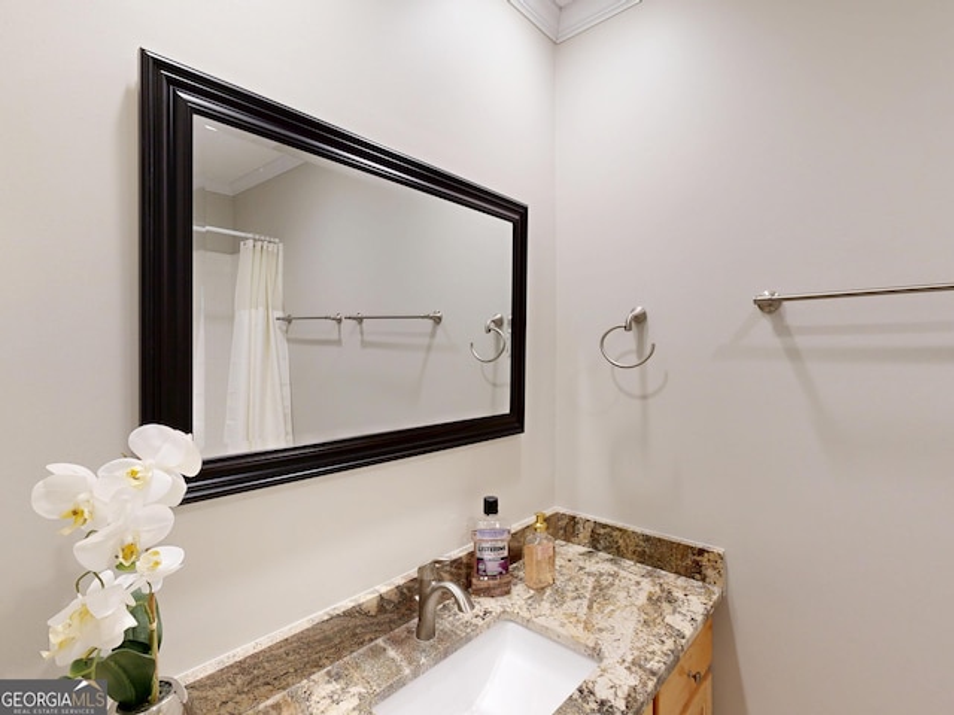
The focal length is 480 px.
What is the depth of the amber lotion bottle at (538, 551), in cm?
124.5
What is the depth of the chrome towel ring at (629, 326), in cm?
136.4
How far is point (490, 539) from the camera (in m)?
1.196
